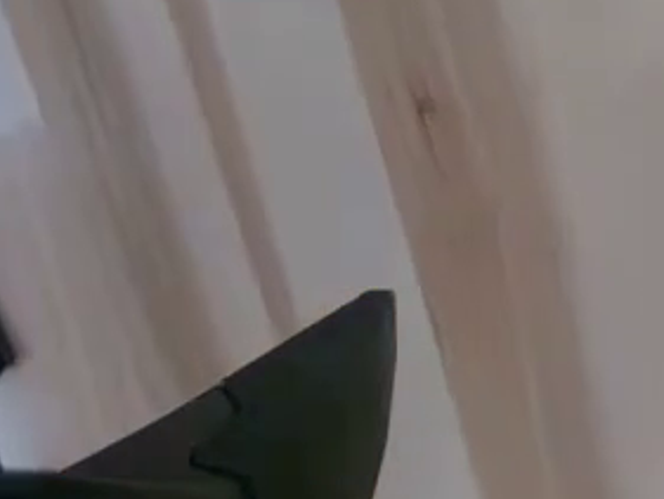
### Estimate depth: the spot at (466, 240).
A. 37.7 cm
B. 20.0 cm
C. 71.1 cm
B. 20.0 cm

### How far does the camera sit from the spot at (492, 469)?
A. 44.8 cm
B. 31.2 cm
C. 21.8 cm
C. 21.8 cm

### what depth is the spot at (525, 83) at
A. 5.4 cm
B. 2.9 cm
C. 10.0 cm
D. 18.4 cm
D. 18.4 cm

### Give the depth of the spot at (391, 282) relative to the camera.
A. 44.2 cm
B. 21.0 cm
B. 21.0 cm

